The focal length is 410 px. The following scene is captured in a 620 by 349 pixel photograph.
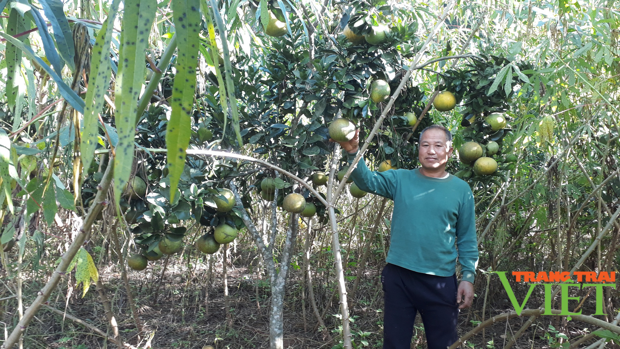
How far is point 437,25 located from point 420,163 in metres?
0.81

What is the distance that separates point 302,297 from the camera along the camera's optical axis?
8.98 ft

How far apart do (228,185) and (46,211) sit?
1.14 m

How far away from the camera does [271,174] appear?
2.11 m

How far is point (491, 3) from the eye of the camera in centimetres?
197

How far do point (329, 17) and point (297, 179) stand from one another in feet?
4.59

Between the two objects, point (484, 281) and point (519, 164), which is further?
point (484, 281)

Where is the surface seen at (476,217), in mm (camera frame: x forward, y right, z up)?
(2773, 1120, -292)

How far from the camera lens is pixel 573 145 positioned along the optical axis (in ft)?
6.50

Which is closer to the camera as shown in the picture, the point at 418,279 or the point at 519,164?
the point at 418,279

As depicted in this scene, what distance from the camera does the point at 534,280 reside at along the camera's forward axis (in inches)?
73.7

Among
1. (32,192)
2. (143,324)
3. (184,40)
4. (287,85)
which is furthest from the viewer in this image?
(143,324)

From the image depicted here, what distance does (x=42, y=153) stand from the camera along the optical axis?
1.11 metres

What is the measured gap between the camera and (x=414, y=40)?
6.79 ft

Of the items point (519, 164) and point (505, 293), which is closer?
point (519, 164)

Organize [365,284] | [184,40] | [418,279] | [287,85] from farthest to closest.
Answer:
[365,284] → [287,85] → [418,279] → [184,40]

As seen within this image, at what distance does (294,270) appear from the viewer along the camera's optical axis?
355 centimetres

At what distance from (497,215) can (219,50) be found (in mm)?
1667

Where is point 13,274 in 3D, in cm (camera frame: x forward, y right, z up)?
(246, -177, -60)

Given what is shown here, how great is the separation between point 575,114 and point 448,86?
21.9 inches

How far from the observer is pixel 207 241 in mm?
2006

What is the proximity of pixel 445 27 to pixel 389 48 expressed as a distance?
0.88 m

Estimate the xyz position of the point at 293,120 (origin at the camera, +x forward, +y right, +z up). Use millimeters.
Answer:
(2129, -84, 277)
